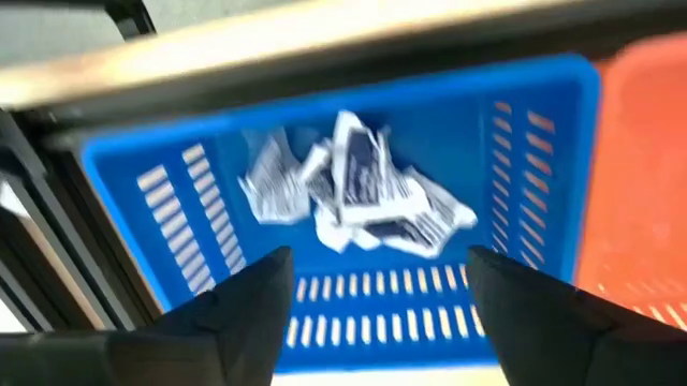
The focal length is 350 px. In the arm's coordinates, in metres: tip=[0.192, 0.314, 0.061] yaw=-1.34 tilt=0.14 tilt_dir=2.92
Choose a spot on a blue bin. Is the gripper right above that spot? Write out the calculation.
Blue bin: at (354, 214)
Where the gripper would land: (376, 186)
Error right in the image ~ -0.010 m
Error up in the image ~ -0.012 m
Image right, in the arm's axes = (cos(yaw), sin(yaw)) = (cos(-1.34), sin(-1.34)) = (0.229, -0.973)
Image up, in the arm's axes = (-sin(yaw), cos(yaw)) = (0.973, 0.229)
Move = error right * image right + error up * image up = -0.010 * (0.229, -0.973) + (-0.012) * (0.973, 0.229) = (-0.014, 0.007) m
Goal = tip + move = (0.192, 0.314) + (-0.014, 0.007) = (0.178, 0.321) m
Length of the move = sqrt((-0.014)**2 + 0.007**2) = 0.016 m
Lined up (within 0.02 m)? 0.016 < 0.02, so yes
